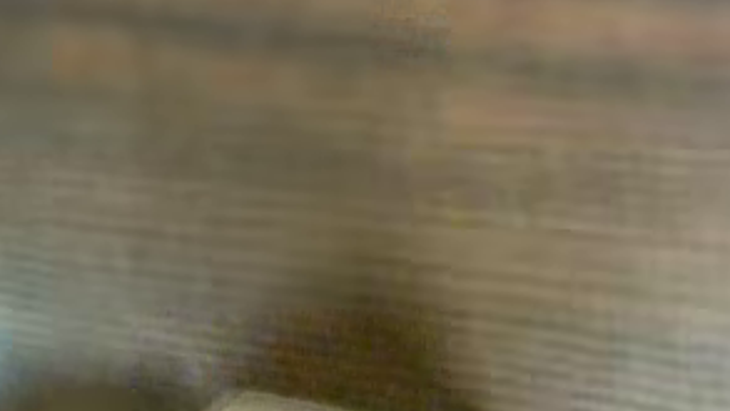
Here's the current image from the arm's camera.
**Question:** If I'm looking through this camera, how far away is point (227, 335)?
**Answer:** 11 centimeters

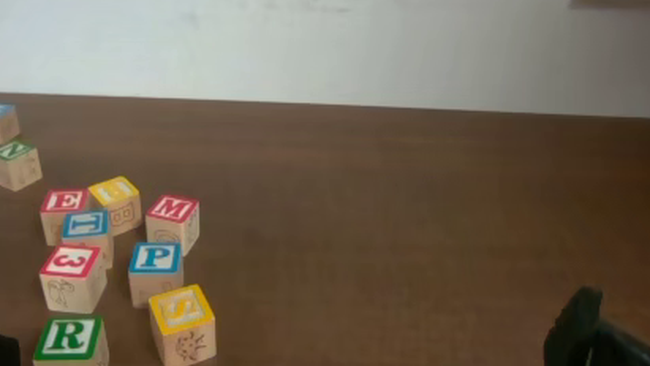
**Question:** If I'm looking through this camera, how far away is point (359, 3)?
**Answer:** 57 centimeters

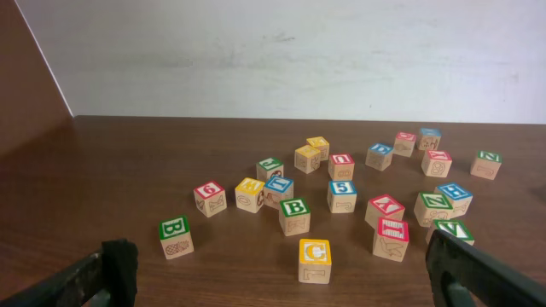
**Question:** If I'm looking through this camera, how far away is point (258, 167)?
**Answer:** 41 centimeters

